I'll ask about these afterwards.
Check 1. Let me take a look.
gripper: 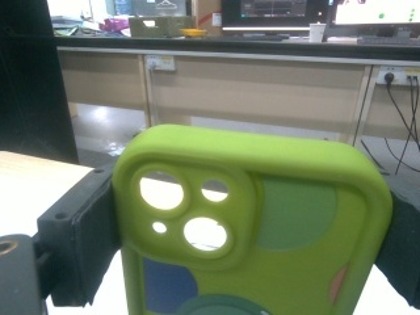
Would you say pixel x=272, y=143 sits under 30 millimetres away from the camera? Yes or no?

No

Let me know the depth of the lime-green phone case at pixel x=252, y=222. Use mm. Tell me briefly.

Approximately 81 millimetres.

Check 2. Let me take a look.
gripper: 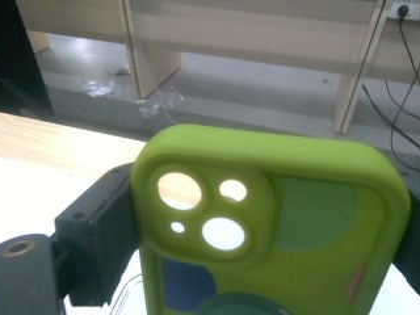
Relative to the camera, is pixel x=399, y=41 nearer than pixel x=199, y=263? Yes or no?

No

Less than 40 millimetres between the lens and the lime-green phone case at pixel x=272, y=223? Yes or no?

No

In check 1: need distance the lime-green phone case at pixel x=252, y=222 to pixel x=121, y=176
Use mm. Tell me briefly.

Just about 40 millimetres.

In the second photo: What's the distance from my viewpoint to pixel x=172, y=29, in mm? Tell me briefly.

1503 millimetres, roughly.

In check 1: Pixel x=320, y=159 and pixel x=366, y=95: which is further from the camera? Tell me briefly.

pixel x=366, y=95

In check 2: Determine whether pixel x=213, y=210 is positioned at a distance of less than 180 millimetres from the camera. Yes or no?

Yes

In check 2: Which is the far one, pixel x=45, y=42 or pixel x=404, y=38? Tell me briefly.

That's pixel x=45, y=42.

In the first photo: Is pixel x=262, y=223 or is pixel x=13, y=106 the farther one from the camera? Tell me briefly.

It's pixel x=13, y=106.

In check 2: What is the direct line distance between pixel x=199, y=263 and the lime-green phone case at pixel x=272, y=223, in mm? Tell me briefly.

The distance is about 27 millimetres.

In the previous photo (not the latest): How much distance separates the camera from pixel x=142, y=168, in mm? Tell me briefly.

It's about 81 millimetres away.

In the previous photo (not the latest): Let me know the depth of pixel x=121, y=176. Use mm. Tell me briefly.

82 millimetres.

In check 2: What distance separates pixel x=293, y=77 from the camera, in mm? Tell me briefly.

2077 millimetres or so.

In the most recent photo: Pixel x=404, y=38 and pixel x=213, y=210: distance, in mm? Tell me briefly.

It's about 1423 millimetres.

